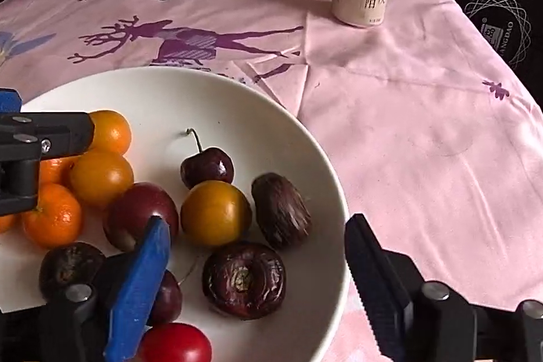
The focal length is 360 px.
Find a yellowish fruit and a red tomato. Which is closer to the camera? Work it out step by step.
Yellowish fruit: pixel (214, 212), depth ≈ 16.7 cm
Red tomato: pixel (175, 353), depth ≈ 12.2 cm
Depths: 12.2 < 16.7
Closer: red tomato
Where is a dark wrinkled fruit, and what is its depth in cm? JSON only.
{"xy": [243, 275], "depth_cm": 15.4}
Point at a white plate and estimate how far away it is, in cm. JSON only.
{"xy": [265, 358], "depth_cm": 13.5}
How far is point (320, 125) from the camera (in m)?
0.260
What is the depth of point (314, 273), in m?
0.159
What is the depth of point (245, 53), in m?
0.330
